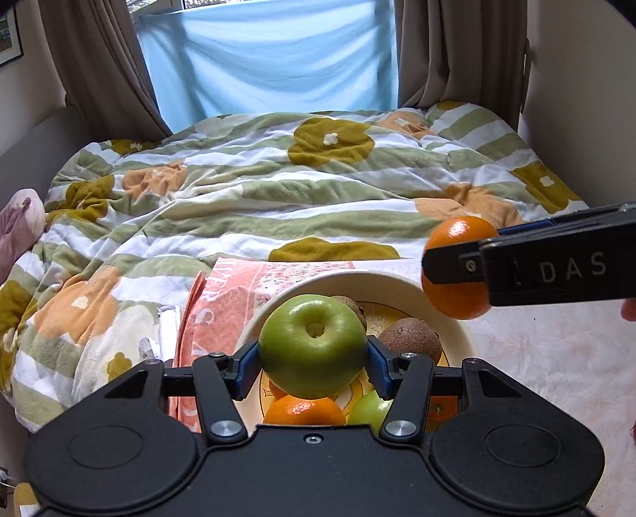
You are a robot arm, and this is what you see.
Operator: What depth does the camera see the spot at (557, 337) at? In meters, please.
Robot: 0.231 m
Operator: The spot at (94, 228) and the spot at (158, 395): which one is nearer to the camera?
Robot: the spot at (158, 395)
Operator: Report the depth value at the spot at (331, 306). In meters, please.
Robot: 0.136 m
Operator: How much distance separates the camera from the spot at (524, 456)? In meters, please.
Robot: 0.041 m
